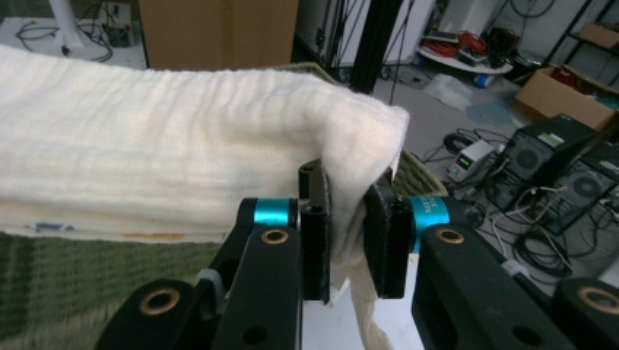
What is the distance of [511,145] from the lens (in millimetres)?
1335

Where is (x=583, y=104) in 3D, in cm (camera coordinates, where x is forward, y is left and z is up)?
(186.4, -162.2, 41.6)

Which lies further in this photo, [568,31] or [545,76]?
[568,31]

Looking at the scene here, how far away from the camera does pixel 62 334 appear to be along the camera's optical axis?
25.2cm

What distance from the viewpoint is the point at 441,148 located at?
69.45 inches

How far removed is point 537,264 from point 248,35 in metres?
1.685

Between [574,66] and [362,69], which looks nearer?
[362,69]

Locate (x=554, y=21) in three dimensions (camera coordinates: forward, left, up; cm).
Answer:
(238.7, -185.4, 116.4)

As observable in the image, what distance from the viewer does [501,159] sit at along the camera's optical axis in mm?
1384

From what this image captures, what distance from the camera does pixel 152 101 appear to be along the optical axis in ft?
0.456

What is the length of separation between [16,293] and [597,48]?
3.177 metres

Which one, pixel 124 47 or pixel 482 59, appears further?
pixel 482 59

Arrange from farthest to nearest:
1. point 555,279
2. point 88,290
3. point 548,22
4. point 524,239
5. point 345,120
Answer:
point 548,22 > point 524,239 > point 555,279 > point 88,290 > point 345,120

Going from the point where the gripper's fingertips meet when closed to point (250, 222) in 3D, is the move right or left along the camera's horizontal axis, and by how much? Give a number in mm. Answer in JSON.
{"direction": "left", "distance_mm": 24}

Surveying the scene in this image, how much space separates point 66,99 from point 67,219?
0.054 metres

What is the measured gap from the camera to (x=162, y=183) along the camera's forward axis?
4.52 inches

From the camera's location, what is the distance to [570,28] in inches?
88.54

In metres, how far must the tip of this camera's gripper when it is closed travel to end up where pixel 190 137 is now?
0.061

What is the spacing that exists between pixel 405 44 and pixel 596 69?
1392 mm

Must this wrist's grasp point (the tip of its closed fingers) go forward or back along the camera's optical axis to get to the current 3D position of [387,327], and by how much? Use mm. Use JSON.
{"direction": "forward", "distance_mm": 193}

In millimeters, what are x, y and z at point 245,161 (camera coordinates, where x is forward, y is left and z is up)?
(119, 24, 5)

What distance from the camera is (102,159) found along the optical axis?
0.113 m

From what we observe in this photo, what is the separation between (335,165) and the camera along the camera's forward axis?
94 millimetres

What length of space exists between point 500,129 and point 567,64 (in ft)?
3.138

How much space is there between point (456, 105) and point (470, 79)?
0.508 meters

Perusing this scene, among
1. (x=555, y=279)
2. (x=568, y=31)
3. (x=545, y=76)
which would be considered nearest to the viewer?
(x=555, y=279)

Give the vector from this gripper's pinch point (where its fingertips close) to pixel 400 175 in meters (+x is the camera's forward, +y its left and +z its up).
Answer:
(0.213, -0.085, 0.005)
